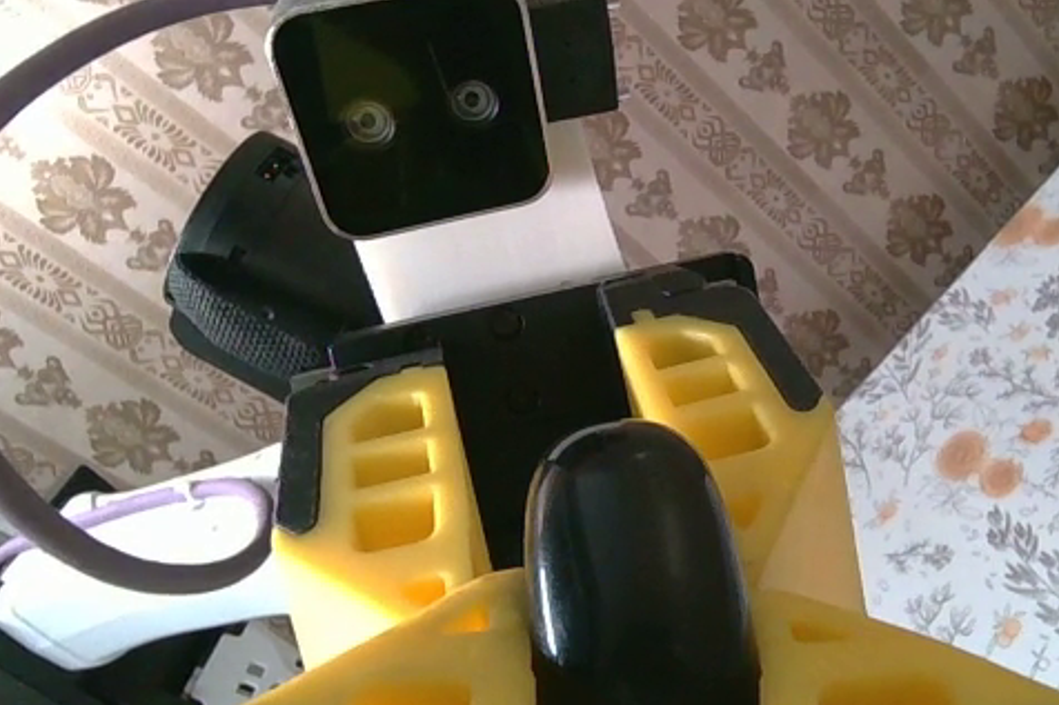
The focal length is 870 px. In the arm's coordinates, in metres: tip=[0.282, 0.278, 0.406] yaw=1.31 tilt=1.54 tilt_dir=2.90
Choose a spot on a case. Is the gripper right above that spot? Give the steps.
Case: at (639, 634)
Spot straight below the gripper: (649, 628)
Gap right in the image ~ 0.010 m
Gap up in the image ~ -0.014 m
Image right, in the arm's axes = (cos(yaw), sin(yaw)) = (cos(1.31), sin(1.31)) = (0.258, 0.966)
Image up, in the arm's axes = (-sin(yaw), cos(yaw)) = (-0.966, 0.258)
Move = gap right * image right + gap up * image up = 0.010 * (0.258, 0.966) + (-0.014) * (-0.966, 0.258) = (0.016, 0.006) m
Goal = tip + move = (0.282, 0.278) + (0.016, 0.006) = (0.298, 0.284) m
Length of the move = sqrt(0.016**2 + 0.006**2) = 0.017 m
Lined up (within 0.02 m)? 0.017 < 0.02, so yes
